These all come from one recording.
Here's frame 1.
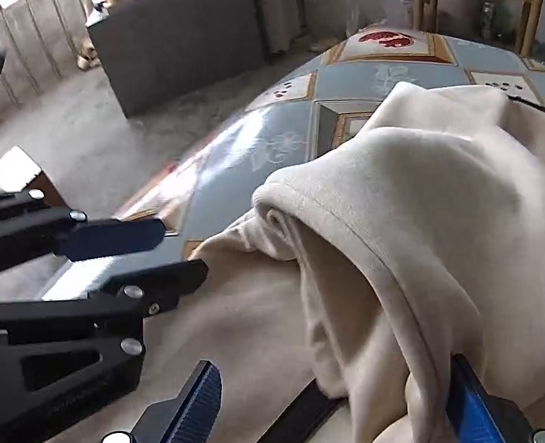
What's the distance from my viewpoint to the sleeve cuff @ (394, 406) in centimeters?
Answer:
approximately 10.5 cm
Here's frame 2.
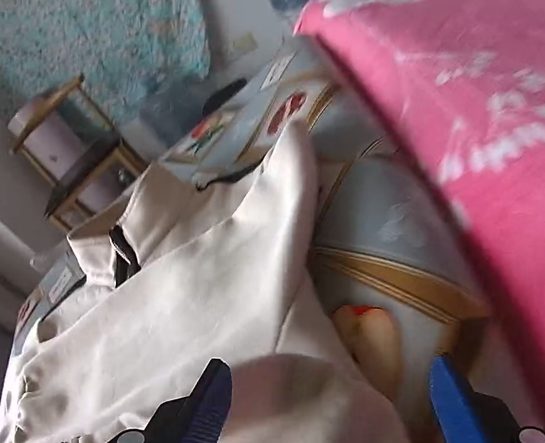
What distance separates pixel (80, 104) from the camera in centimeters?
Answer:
approximately 174.3 cm
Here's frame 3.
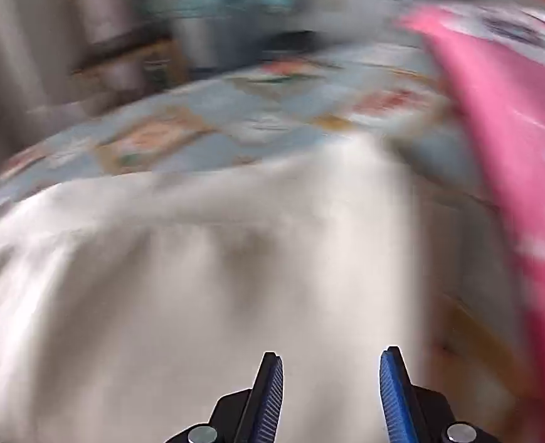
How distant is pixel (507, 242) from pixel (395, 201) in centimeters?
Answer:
approximately 8.3 cm
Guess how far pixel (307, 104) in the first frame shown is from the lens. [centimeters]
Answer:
approximately 29.5 cm
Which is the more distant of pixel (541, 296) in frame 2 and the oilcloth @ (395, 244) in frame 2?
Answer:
the oilcloth @ (395, 244) in frame 2
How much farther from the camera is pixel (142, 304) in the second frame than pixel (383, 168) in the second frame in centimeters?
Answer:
approximately 5.2 cm
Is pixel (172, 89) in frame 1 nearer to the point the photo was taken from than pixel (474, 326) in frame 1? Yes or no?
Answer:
no
